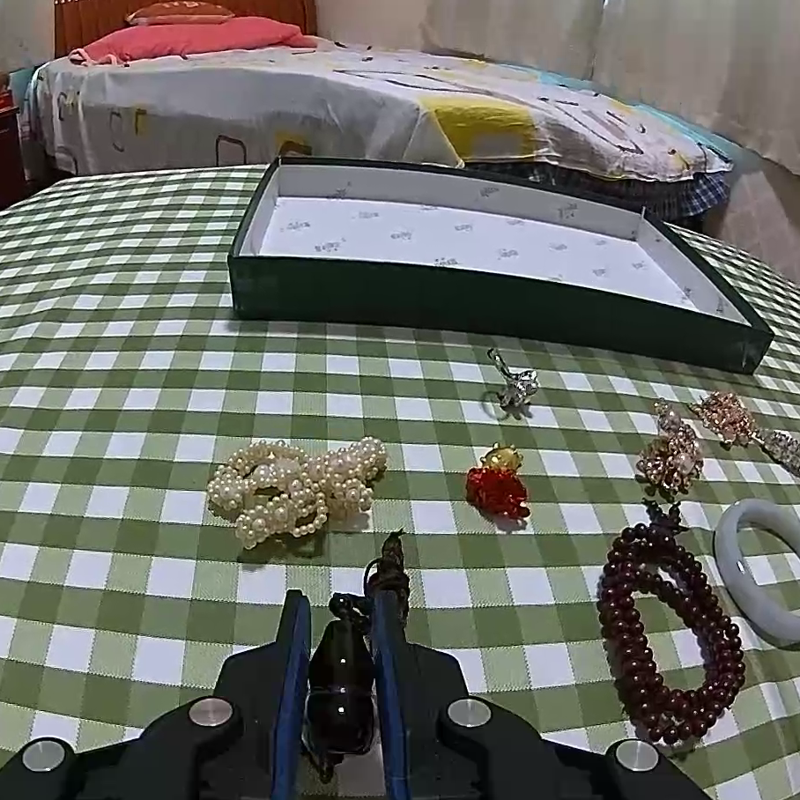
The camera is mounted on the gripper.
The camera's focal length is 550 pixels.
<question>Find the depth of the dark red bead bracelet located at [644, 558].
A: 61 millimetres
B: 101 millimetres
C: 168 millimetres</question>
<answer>C</answer>
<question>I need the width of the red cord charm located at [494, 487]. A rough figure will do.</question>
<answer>20 millimetres</answer>
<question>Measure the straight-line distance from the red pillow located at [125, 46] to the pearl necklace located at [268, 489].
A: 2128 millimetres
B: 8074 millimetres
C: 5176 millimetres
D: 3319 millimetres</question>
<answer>A</answer>
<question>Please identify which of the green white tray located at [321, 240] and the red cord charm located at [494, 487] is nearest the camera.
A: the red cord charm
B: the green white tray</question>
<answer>A</answer>
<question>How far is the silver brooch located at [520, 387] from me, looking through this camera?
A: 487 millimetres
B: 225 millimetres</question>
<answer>B</answer>
